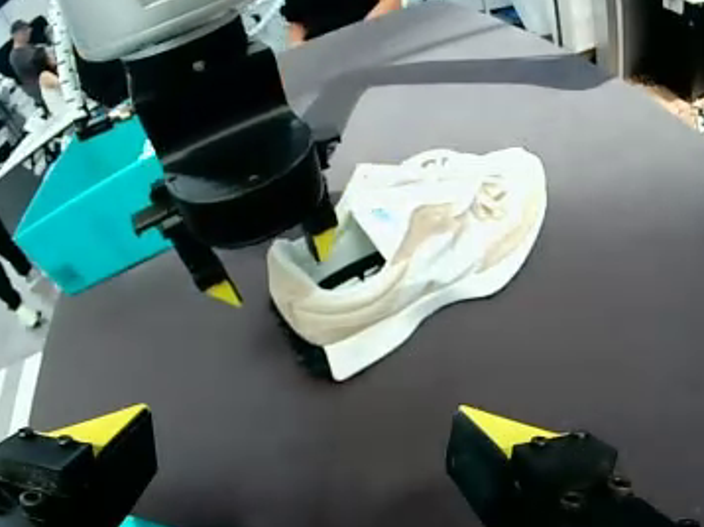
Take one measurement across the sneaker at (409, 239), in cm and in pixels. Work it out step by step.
Real size ~ 13.2 cm
Edge pixels: (366, 166), (446, 303)
Apparent size = sqrt((446 - 366)**2 + (303 - 166)**2) = 159 px
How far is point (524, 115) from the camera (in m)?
0.49
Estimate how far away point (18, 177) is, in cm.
159.9
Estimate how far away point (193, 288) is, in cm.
49.5
